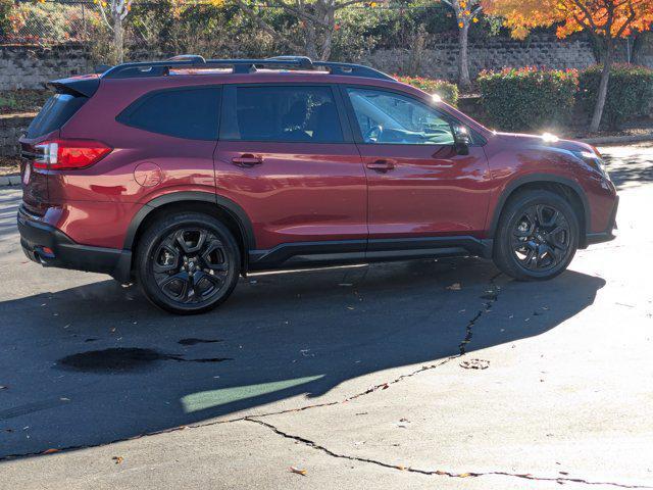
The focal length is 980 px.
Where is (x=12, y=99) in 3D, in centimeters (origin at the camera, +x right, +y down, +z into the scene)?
(-734, -340, 2297)

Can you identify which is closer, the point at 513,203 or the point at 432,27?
the point at 513,203

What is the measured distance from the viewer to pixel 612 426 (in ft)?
16.9

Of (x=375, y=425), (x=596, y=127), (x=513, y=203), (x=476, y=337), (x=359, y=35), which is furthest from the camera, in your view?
(x=359, y=35)

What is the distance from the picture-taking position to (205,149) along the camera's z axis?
7.51 meters

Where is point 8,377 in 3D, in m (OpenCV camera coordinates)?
(-1.98, 0.82, 6.11)

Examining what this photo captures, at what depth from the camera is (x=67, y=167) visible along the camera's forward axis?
7.25m

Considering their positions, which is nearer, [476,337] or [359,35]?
[476,337]

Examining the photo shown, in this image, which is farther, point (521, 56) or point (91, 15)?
point (521, 56)

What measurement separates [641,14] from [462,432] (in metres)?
21.9

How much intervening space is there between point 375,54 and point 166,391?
2654 centimetres

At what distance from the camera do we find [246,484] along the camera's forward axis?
4.46 m

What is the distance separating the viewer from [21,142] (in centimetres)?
773

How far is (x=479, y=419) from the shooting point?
5.28 meters

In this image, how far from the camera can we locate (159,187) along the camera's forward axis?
7348 mm

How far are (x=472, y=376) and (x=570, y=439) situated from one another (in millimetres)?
1142

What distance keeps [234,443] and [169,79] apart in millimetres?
3599

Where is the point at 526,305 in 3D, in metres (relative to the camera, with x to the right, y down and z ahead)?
(1.59, 0.48, 7.80)

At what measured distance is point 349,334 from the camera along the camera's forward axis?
23.1ft

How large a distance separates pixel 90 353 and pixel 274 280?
8.44ft

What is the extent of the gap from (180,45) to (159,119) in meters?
20.5

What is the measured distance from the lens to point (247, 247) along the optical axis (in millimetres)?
7645

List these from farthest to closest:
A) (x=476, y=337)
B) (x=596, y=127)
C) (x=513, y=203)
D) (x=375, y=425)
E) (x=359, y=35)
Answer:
1. (x=359, y=35)
2. (x=596, y=127)
3. (x=513, y=203)
4. (x=476, y=337)
5. (x=375, y=425)
